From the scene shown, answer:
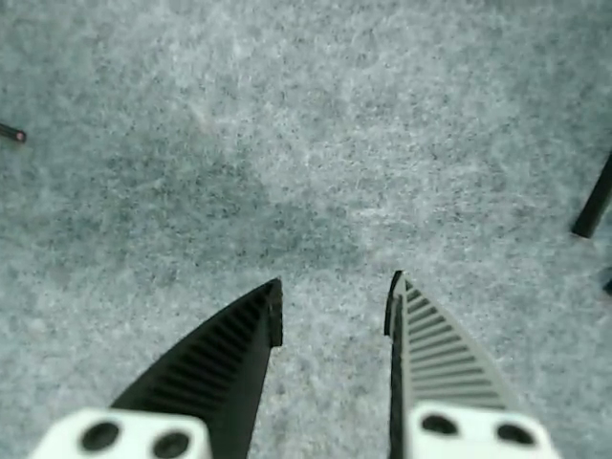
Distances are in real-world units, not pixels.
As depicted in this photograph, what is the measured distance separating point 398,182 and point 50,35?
0.383 feet

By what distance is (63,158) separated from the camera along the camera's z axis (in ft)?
0.452

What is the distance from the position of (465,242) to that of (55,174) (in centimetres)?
13.2

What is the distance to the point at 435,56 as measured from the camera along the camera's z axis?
13.1 cm

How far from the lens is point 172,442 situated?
0.072m

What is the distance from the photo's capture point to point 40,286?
0.471 feet

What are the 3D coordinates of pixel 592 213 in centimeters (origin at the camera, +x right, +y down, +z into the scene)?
(8.8, -0.5, 13.2)

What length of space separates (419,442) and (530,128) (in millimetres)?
104

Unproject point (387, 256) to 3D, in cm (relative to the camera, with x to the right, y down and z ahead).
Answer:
(2.6, 0.9, 13.9)

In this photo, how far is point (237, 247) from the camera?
0.140 meters

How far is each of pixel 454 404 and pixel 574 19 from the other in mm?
119

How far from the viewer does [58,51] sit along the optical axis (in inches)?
5.25

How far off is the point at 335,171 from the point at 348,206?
1.2cm

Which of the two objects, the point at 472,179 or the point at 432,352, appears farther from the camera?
the point at 472,179

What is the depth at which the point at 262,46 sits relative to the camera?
13.1 cm

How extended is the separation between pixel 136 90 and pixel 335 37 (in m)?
0.063

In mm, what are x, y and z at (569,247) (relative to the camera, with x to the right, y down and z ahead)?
(83, 5, 137)

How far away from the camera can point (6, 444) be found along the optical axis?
0.151 metres

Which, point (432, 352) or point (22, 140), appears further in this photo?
point (22, 140)

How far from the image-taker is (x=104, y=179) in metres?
0.138
